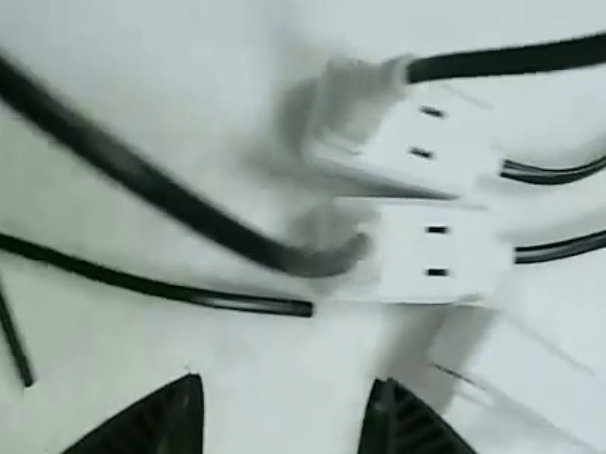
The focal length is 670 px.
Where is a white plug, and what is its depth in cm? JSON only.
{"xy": [425, 130], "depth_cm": 17.8}
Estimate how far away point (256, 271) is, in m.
0.20
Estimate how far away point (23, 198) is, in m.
0.20
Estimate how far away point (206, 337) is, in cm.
20.0
